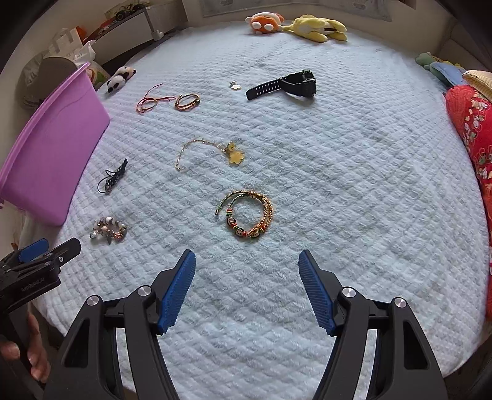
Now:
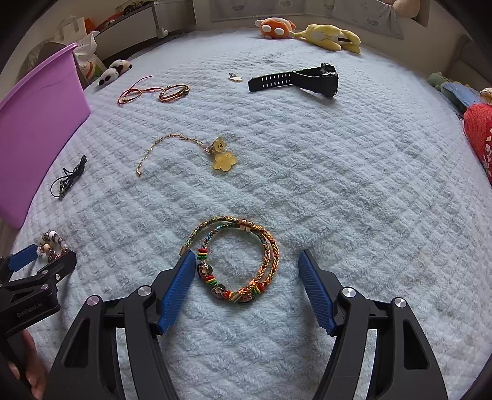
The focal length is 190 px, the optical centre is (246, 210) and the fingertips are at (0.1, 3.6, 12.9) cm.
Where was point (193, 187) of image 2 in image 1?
[218, 175]
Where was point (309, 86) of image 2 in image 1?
[293, 92]
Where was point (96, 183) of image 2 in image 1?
[142, 178]
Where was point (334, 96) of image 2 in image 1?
[314, 96]
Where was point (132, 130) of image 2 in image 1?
[160, 136]
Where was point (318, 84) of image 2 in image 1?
[299, 90]
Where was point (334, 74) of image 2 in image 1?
[312, 80]
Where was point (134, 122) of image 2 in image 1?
[160, 129]
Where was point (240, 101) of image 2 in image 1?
[242, 110]
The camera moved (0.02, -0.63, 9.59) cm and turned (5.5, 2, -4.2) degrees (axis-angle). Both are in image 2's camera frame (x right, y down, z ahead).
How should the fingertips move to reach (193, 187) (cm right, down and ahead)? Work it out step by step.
In image 1: (218, 175)
Lens distortion: small
Corrected for the turn = (218, 175) rotated by (-5.5, -2, 4.2) degrees = (214, 191)
Disparity in x = 214 − 193 = 21 px
Pixels from centre = 214 − 246 = -32 px
Depth = (focal length × move right − pixels from centre × move ahead) ÷ disparity = (190 × 0.02 − (-32) × 9.59) ÷ 21 = (3.8 − (-306.88)) ÷ 21 = 310.68 ÷ 21 = 14.8 cm
Right of the camera ≈ -4.3 cm
Down from the camera ≈ -1.8 cm
From the fingertips = (right, down, depth) − fingertips = (-4.3, -1.8, 14.8) − (0.1, 3.6, 12.9) = (-4.4, -5.4, 1.9) cm
If I closed now, would that point be between the fingertips? no
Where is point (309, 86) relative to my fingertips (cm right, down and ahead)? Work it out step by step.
In image 1: (293, 92)
Lens distortion: significant, but it mostly cancels in the depth
Corrected for the turn = (293, 92) rotated by (-5.5, -2, 4.2) degrees = (291, 120)
Disparity in y = 120 − 86 = 34 px
Pixels from centre = 120 − 210 = -90 px
Depth = (focal length × move down − pixels from centre × move ahead) ÷ disparity = (190 × (-0.63) − (-90) × 9.59) ÷ 34 = (-119.7 − (-863.1)) ÷ 34 = 743.4 ÷ 34 = 21.9 cm
Right of the camera ≈ 9.0 cm
Down from the camera ≈ -17.7 cm
From the fingertips = (right, down, depth) − fingertips = (9.0, -17.7, 21.9) − (0.1, 3.6, 12.9) = (8.9, -21.3, 9.0) cm
If I closed now, would that point be between the fingertips? no
